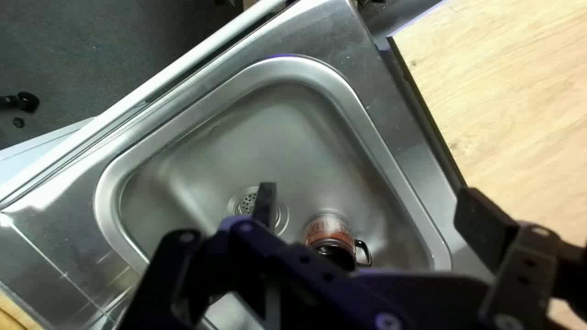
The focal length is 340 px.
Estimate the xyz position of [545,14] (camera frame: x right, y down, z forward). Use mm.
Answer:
(314, -190, 424)

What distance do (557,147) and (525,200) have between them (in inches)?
3.30

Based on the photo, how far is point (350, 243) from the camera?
0.580 m

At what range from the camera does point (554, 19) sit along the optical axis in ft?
1.395

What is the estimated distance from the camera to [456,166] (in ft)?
1.525

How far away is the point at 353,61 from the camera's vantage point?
422 millimetres

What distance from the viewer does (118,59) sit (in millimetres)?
1598

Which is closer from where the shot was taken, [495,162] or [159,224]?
[495,162]

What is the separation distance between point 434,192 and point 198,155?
38.5cm

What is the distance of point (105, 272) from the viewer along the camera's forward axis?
1.602 ft

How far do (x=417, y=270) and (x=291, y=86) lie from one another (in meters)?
0.433

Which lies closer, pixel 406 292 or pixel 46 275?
pixel 406 292

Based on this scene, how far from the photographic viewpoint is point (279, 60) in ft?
1.378

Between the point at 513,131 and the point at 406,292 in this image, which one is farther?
the point at 513,131

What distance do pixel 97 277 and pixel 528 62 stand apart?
0.663 meters

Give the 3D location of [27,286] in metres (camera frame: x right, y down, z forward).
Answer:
(-0.387, 0.174, 0.486)

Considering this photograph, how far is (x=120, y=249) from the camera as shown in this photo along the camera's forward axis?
0.464m

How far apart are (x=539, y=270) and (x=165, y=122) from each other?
41.1 cm

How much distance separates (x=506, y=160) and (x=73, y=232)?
0.610 m

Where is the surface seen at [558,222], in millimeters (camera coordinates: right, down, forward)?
(393, 85, 505)

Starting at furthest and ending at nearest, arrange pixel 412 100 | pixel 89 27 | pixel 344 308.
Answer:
pixel 89 27
pixel 412 100
pixel 344 308

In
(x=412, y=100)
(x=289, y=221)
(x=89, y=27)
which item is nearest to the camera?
(x=412, y=100)

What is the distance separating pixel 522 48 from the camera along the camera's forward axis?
43.1cm
